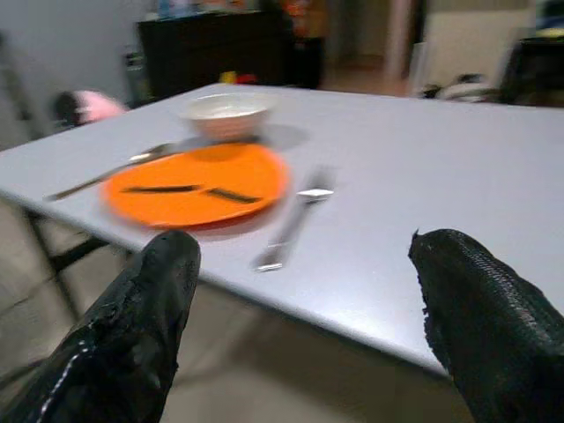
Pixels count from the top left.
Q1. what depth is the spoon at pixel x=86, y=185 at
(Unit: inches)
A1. 17.3

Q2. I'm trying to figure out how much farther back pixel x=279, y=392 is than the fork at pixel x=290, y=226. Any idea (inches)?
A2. 21.2

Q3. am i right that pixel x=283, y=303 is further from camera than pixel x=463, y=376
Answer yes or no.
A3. Yes.

